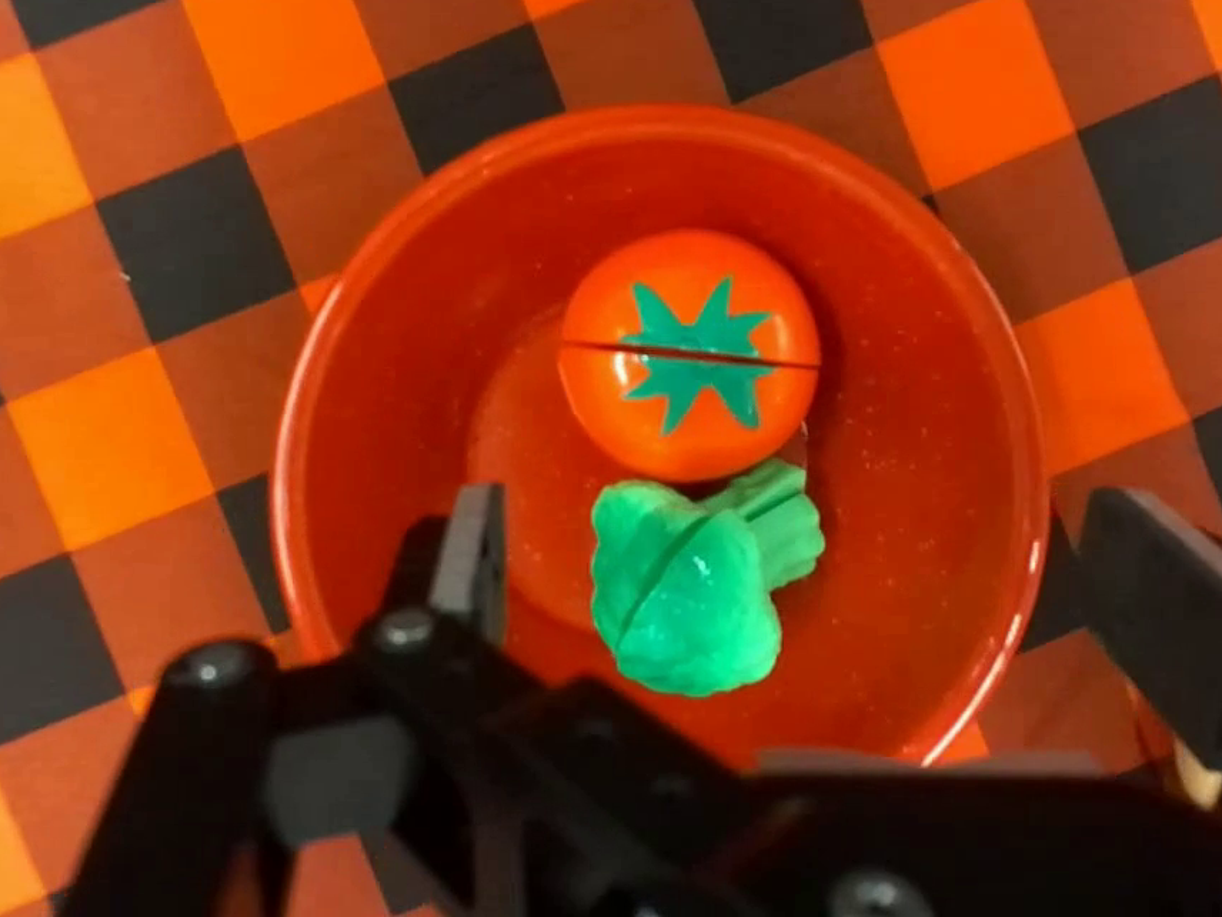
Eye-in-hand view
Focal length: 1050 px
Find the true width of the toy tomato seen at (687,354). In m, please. The toy tomato seen at (687,354) is roughly 0.057 meters across.
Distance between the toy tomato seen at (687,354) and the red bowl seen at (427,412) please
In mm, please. The toy tomato seen at (687,354) and the red bowl seen at (427,412) are 69 millimeters apart.
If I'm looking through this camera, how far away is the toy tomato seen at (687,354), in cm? The z-distance from the camera to the toy tomato seen at (687,354) is 22.5 centimeters.
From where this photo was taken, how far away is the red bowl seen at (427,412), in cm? The camera is separated from the red bowl seen at (427,412) by 25.5 centimeters.
